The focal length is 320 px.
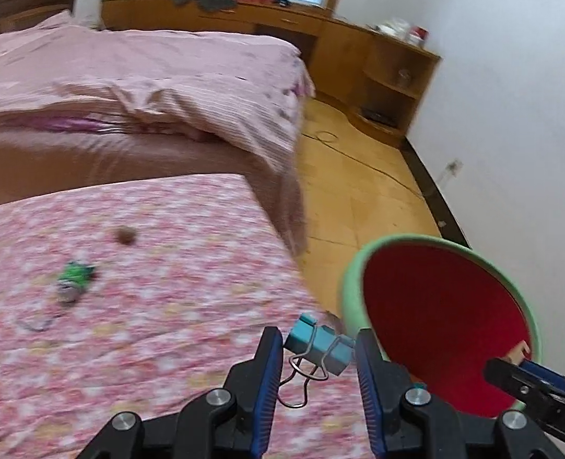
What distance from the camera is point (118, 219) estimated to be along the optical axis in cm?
30.7

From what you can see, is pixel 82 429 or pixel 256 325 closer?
pixel 82 429

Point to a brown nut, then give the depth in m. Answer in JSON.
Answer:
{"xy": [124, 235], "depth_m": 0.285}

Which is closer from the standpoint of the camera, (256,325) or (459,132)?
(256,325)

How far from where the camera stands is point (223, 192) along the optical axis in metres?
0.379

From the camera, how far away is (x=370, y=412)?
0.254 ft

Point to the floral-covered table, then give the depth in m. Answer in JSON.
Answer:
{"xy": [117, 404], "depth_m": 0.170}

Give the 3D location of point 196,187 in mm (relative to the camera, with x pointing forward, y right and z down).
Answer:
(375, -104, -51)

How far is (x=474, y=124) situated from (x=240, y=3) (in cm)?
228.3

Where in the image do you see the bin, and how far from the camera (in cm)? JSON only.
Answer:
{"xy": [353, 274], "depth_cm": 28.3}

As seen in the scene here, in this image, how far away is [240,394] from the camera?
78 mm

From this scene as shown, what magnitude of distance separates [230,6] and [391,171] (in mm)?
2085

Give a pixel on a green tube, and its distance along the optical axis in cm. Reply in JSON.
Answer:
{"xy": [73, 277], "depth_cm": 22.4}

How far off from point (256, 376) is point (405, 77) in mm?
2617

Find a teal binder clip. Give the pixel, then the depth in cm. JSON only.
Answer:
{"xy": [321, 343], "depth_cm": 11.6}

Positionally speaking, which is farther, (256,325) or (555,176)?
(555,176)

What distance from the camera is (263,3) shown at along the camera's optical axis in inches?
100.30

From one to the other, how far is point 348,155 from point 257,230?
1.765 metres

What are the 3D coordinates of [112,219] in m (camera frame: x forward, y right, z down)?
(0.304, -0.180, -0.014)

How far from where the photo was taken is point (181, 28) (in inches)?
97.24

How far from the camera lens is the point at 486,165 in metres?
1.214

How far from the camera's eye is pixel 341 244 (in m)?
1.263
